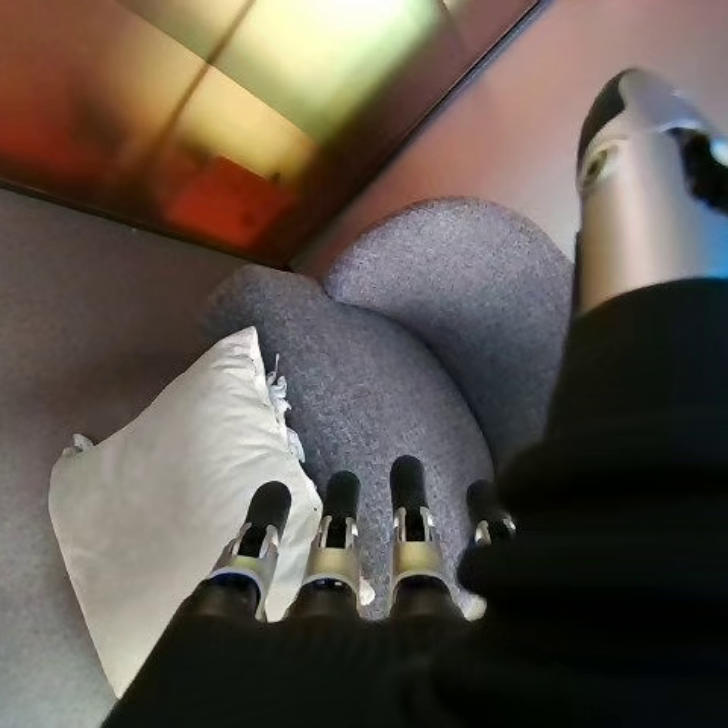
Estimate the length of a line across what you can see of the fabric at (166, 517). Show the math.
Physical size: about 34.3 cm
Opposite edges: (64, 556), (299, 467)
Size in the image = sqrt((299 - 64)^2 + (556 - 467)^2) = 251 px
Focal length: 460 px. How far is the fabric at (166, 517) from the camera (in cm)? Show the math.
Distance from the camera = focal length * physical size / size in the image = 460 * 34.3 / 251 = 62.9 cm
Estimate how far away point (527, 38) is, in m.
1.272
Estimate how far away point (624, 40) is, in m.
1.147
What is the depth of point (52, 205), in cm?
105.2
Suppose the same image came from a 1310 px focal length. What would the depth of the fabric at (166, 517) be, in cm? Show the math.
Distance from the camera = focal length * physical size / size in the image = 1310 * 34.3 / 251 = 179.0 cm
